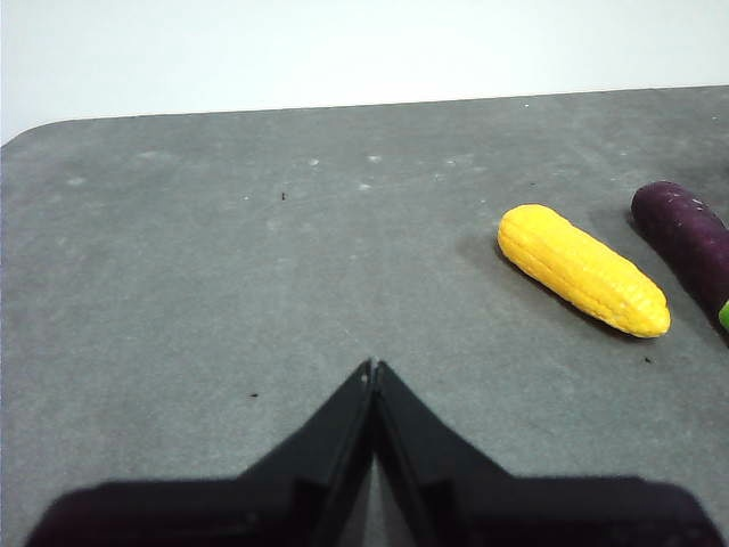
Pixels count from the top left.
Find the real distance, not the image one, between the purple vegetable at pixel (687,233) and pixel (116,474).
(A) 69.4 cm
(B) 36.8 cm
B
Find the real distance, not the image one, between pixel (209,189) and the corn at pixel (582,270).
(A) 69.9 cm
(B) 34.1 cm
B
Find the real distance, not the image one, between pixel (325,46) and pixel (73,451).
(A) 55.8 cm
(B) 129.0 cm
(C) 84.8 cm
A
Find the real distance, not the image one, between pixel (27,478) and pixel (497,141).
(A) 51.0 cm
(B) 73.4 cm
A
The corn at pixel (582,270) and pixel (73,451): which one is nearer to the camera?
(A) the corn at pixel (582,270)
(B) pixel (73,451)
B
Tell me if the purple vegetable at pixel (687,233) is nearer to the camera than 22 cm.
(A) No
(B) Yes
A
